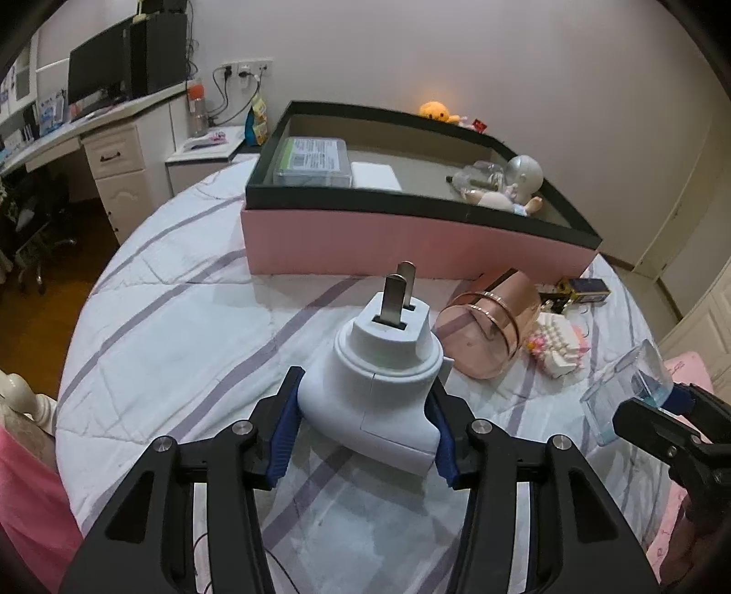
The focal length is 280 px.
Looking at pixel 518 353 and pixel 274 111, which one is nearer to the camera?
pixel 518 353

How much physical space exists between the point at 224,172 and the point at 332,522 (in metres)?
0.30

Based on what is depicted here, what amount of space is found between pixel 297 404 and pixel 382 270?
0.337 feet

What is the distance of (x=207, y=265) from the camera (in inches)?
6.34

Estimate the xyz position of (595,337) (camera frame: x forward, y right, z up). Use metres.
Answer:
(0.176, 0.202, -0.032)

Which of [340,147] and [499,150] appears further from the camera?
[499,150]

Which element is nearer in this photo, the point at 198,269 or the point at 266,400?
the point at 266,400

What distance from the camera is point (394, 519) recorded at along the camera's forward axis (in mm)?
90

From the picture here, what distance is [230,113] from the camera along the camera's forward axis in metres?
1.03

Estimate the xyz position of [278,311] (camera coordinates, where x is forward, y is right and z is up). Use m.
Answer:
(0.149, -0.043, -0.006)

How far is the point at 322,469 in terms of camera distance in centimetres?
10.1

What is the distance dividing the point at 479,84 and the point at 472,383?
1.48 m

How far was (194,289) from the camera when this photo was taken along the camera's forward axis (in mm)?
148

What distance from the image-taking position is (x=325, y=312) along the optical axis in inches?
6.07

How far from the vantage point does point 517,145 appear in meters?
1.21

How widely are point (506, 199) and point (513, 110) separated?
1428mm

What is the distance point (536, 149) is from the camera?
1215mm

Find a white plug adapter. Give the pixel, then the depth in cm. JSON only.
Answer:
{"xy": [384, 366], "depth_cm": 8.3}
